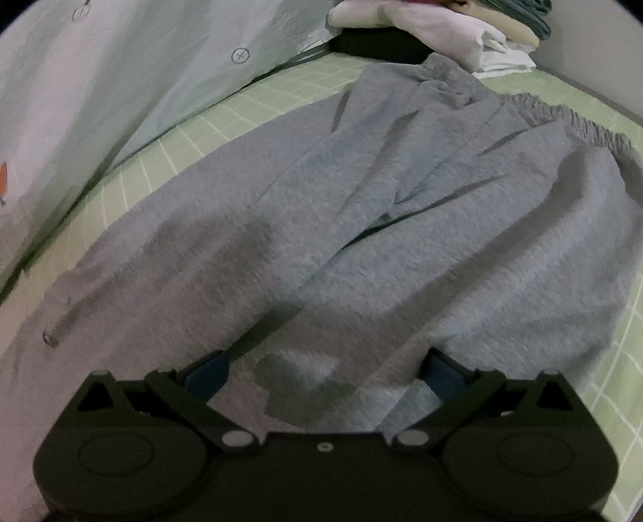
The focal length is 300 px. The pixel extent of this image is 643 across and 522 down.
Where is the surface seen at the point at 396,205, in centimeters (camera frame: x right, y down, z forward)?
(4.2, -4.4, 17.6)

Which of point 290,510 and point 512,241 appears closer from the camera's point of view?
point 290,510

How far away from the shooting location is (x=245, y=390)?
5.43 inches

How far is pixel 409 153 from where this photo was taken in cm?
19.0

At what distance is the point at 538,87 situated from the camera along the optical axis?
0.292 meters

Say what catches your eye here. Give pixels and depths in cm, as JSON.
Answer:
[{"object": "green grid mat", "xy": [200, 133], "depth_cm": 35.9}]

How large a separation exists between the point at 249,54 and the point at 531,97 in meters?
0.413

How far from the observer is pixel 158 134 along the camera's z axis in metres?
0.391

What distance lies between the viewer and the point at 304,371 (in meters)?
0.138

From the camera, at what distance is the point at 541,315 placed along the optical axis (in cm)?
12.7

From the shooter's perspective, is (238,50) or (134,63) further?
(238,50)

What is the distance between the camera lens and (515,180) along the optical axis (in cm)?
16.9

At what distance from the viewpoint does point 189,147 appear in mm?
341

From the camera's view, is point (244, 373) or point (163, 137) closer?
point (244, 373)

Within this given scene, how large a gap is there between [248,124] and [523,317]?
363mm

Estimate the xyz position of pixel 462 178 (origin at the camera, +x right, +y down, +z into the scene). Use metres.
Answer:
(0.092, -0.068, 0.181)

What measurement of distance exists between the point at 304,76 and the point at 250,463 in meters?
0.510

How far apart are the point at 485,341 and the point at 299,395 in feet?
0.306
